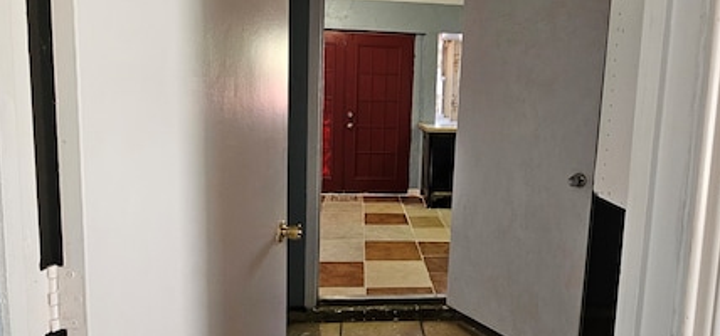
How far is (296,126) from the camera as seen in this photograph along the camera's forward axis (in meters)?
2.66

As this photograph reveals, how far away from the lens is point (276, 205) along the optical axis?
4.50ft

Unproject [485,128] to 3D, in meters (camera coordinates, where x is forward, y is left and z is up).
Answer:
(2.43, -0.59, 0.19)

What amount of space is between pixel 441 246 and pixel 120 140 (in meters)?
3.44

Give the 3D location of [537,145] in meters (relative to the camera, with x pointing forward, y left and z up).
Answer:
(2.19, -0.76, 0.10)

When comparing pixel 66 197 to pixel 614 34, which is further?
pixel 614 34

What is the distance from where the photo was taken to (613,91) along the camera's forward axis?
2.85 feet

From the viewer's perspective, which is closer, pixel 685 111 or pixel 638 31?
pixel 685 111

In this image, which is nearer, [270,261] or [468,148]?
[270,261]

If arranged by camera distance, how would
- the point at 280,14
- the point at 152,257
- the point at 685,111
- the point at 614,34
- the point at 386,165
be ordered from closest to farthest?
the point at 685,111 < the point at 152,257 < the point at 614,34 < the point at 280,14 < the point at 386,165

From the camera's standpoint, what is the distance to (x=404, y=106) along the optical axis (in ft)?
17.9

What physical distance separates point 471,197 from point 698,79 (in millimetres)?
2090

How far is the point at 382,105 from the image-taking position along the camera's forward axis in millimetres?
5444

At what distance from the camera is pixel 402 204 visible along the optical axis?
5251 millimetres

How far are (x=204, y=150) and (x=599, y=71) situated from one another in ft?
5.37

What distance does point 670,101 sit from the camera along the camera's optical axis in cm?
51

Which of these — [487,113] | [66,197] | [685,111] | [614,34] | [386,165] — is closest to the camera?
[685,111]

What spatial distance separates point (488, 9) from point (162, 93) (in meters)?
1.94

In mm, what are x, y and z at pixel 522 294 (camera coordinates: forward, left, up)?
(2347, -731, -568)

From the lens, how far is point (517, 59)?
2.23 meters

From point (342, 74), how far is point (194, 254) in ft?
15.1

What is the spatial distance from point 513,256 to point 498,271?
130 mm

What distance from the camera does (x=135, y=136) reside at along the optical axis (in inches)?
26.7
